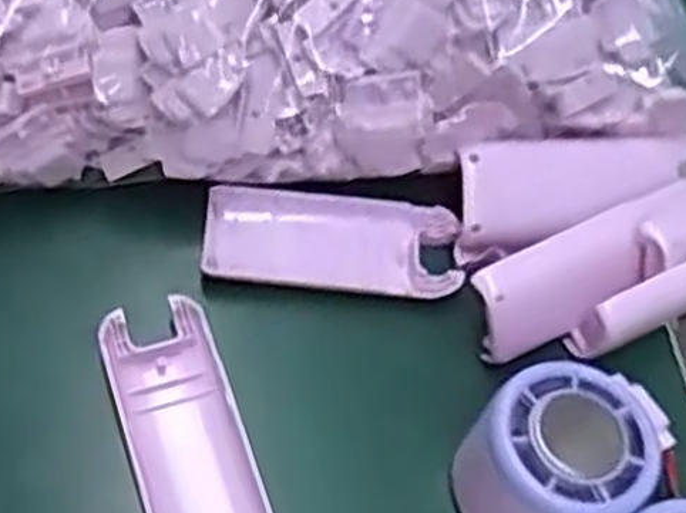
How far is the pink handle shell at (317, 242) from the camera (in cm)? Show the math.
Edge pixels: (202, 244), (463, 270)
Physical size ≈ 11.1 cm
Size in the image = sqrt((463 - 202)^2 + (270 - 244)^2) = 262 px
Focal length ≈ 990 px
Distance = focal length * physical size / size in the image = 990 * 11.1 / 262 = 41.9 cm
